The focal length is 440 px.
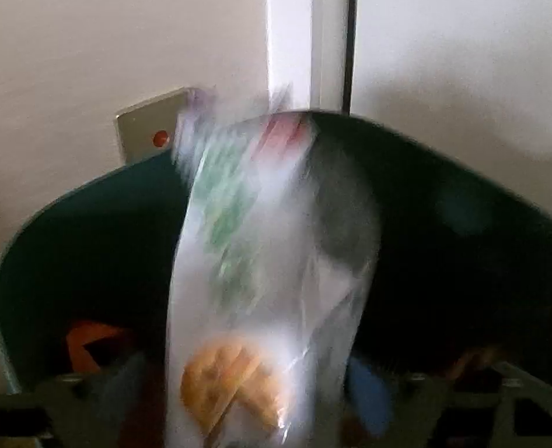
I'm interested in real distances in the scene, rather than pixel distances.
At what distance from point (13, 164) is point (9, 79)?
75 millimetres

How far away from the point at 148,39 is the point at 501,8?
0.317 metres

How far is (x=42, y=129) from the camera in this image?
0.327 m

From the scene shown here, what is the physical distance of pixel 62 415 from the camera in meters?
0.072

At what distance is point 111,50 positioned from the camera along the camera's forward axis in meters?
0.343

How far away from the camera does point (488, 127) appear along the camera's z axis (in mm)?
370

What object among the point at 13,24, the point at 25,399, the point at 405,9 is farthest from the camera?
the point at 405,9

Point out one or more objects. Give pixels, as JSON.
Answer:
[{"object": "white biscuit wrapper", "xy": [268, 292]}]

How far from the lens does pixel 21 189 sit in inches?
13.27

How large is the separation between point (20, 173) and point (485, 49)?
425mm

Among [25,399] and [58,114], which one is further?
[58,114]

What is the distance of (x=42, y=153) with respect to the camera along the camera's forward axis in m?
0.337

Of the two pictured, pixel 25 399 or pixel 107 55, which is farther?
pixel 107 55

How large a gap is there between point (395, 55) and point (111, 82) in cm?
27.7

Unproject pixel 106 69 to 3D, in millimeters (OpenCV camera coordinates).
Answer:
(-148, -139, 346)

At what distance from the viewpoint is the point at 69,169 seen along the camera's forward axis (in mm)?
364

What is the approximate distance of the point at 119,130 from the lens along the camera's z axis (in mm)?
385

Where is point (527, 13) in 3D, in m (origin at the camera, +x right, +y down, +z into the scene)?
(0.214, -0.180, 0.291)
